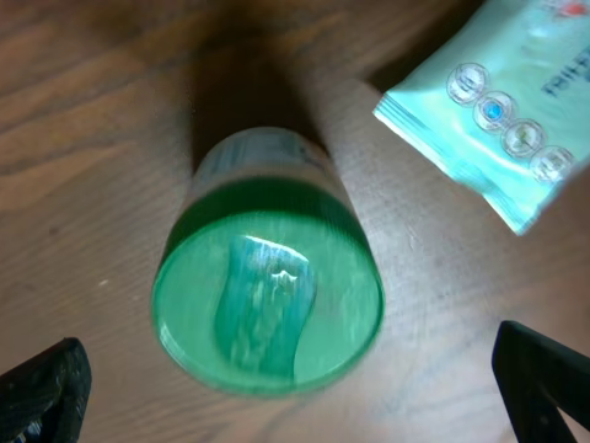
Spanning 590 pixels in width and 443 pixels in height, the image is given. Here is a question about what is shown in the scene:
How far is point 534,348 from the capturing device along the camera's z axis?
8.2cm

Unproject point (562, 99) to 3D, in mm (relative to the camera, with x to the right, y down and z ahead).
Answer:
(95, -44, 144)

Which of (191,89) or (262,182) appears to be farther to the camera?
(191,89)

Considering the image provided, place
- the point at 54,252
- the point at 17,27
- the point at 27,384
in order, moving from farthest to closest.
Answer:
1. the point at 54,252
2. the point at 17,27
3. the point at 27,384

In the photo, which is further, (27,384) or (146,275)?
(146,275)

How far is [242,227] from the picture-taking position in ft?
0.328

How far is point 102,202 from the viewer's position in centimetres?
18.1

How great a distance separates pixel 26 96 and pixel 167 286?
11.5 cm

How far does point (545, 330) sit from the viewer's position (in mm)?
236

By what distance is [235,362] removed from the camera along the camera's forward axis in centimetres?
11.5

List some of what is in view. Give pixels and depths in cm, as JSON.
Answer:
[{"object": "upright green-lidded jar", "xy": [266, 288], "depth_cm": 10.7}]

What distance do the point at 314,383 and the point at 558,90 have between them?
13.2 cm

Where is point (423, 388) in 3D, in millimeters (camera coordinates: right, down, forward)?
(80, 105, 253)

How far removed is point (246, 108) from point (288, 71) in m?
0.023

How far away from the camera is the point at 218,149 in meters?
0.159

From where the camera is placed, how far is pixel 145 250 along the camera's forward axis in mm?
195

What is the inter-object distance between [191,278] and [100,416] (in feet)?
0.672

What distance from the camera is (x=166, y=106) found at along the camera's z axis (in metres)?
0.164
